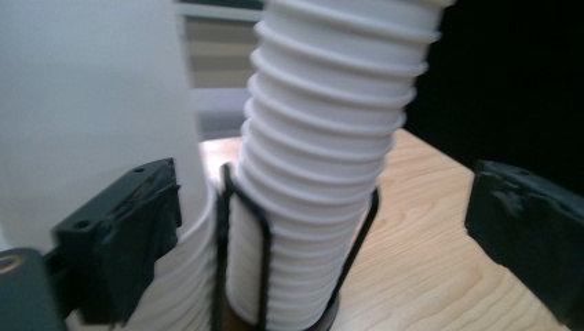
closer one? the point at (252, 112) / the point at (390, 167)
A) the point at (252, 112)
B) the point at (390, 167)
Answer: A)
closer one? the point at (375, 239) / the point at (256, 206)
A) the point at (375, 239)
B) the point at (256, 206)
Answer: B)
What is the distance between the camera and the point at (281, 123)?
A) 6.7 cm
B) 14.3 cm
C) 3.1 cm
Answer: B)
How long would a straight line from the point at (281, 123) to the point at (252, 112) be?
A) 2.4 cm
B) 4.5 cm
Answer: A)
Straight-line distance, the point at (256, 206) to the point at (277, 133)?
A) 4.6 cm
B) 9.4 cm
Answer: A)
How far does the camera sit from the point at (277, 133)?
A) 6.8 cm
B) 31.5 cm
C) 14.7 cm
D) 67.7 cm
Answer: C)
